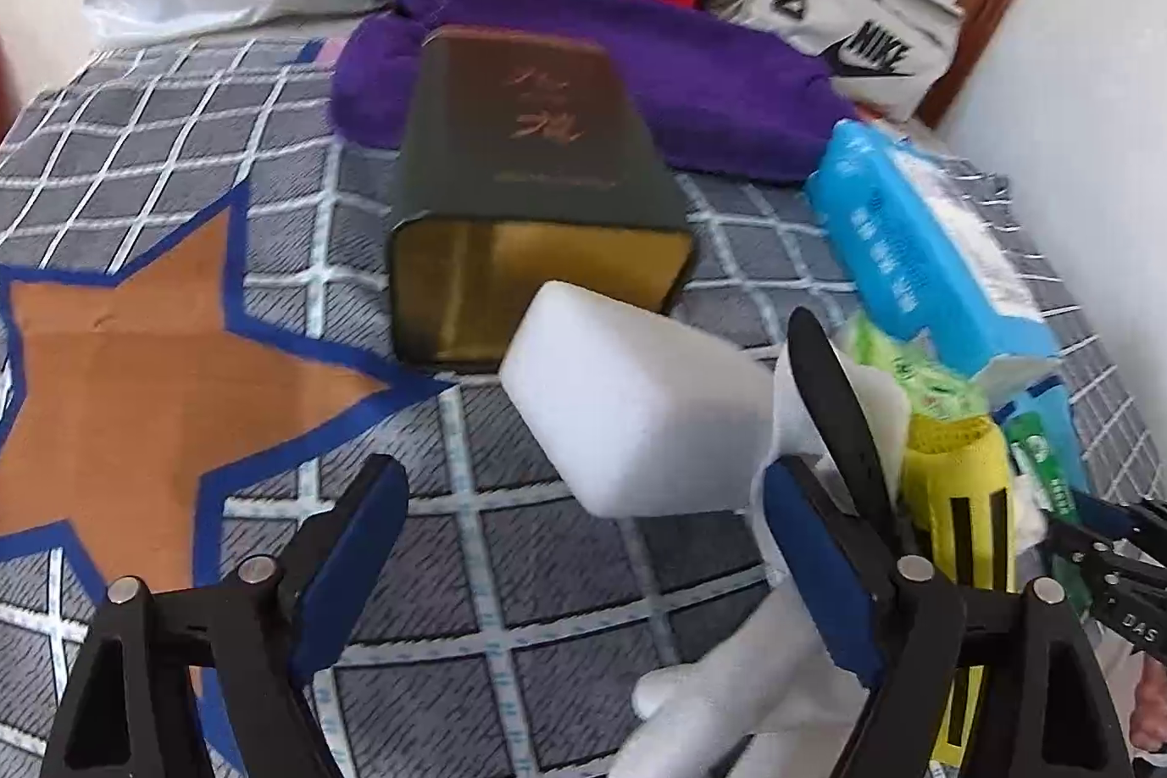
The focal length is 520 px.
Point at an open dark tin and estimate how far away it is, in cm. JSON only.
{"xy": [529, 175], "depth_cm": 12.4}
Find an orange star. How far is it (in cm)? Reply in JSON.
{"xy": [146, 396], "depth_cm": 11.3}
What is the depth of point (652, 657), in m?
0.114
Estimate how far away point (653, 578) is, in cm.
12.9
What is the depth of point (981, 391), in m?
0.178
